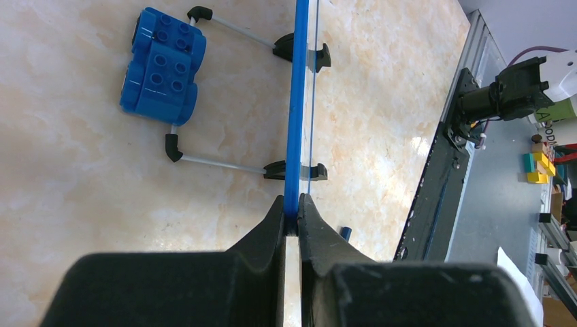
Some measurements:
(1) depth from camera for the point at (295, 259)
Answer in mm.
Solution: approx. 73 mm
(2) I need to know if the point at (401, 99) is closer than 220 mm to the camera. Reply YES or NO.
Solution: NO
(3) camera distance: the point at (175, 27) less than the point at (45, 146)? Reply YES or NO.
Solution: NO
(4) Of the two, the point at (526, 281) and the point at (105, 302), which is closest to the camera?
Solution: the point at (105, 302)
